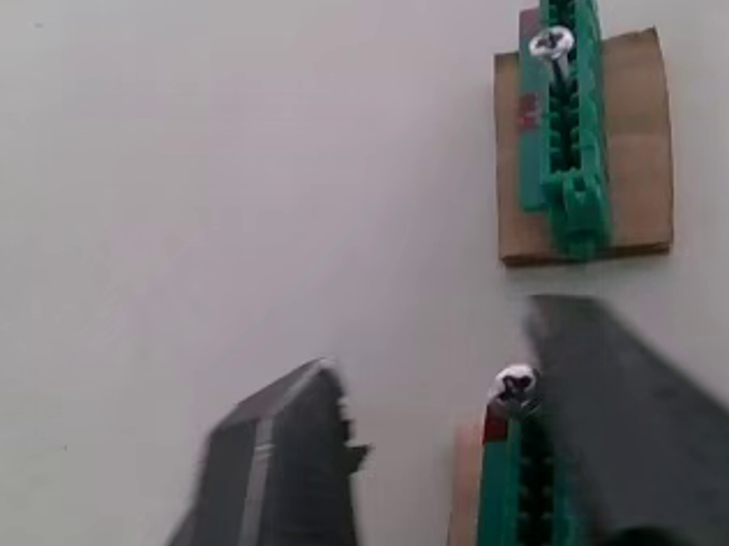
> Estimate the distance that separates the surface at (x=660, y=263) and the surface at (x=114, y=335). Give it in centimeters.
9.2
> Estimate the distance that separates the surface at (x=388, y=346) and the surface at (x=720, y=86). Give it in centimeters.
6.2
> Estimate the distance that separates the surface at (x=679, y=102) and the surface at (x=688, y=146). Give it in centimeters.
0.8
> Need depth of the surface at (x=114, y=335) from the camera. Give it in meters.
0.158
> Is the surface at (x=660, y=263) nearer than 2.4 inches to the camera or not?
No.
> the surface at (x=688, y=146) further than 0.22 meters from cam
No.
